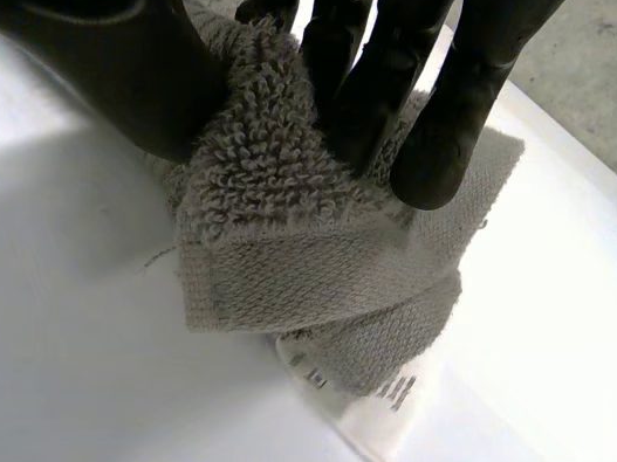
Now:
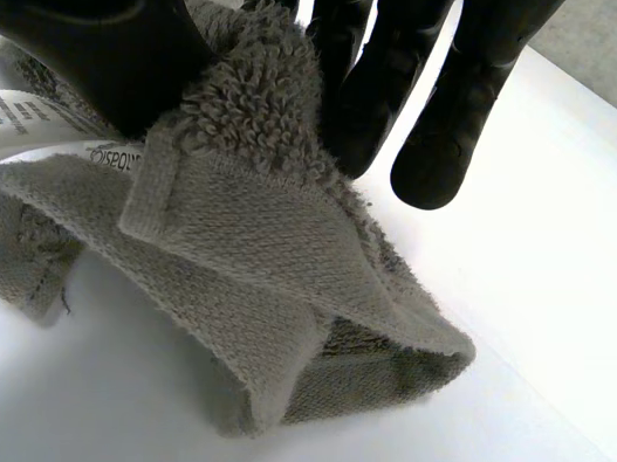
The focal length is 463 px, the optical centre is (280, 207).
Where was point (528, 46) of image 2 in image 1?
hidden
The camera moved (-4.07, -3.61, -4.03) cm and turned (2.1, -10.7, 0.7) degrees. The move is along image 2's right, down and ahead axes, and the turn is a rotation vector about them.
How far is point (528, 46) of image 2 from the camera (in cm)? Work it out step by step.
In image 1: hidden, so can't triangulate
Depth ~ 60.6 cm
